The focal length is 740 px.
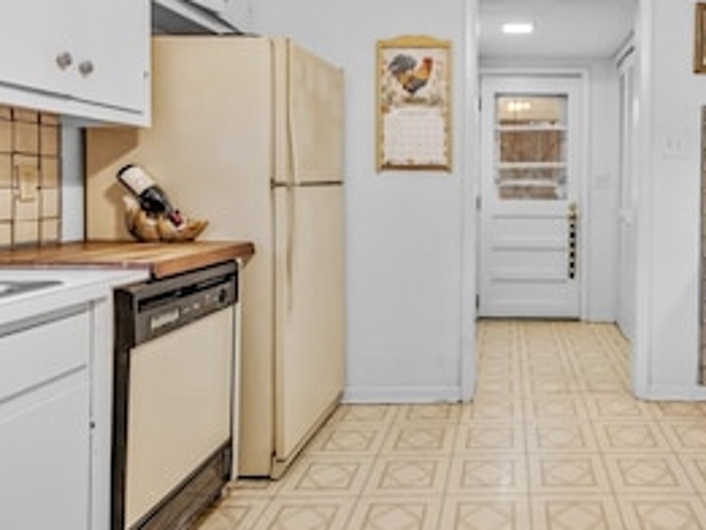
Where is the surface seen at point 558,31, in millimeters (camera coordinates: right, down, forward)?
(1294, -1464, 4381)

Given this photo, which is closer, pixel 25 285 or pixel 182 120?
pixel 25 285

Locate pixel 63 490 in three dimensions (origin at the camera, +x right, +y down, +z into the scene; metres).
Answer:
(-0.57, 0.46, 1.72)

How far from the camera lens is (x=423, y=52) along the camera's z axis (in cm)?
331

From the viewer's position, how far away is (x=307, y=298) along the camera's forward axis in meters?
2.88

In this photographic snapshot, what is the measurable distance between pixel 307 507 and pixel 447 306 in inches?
47.8

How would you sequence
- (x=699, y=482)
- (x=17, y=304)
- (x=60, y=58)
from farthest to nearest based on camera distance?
(x=699, y=482), (x=60, y=58), (x=17, y=304)

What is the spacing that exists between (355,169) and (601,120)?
270 centimetres

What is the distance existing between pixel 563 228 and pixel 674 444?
2.87 metres

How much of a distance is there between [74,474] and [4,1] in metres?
1.05

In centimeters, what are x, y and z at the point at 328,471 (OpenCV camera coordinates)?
(-5, 73, 274)

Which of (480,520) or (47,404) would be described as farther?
(480,520)

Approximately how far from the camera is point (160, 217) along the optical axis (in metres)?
2.53

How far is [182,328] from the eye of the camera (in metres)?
2.18

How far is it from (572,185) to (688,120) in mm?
2260

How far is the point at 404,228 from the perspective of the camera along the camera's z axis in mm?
3392

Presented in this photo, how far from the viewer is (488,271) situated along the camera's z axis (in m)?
5.60

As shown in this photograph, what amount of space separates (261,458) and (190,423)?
0.48 metres

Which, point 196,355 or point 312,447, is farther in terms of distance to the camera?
point 312,447

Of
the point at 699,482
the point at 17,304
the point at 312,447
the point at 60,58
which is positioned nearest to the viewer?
the point at 17,304

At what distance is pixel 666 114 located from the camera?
3159mm

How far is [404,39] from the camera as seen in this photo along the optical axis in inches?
131

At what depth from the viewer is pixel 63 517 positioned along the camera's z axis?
1.72 m
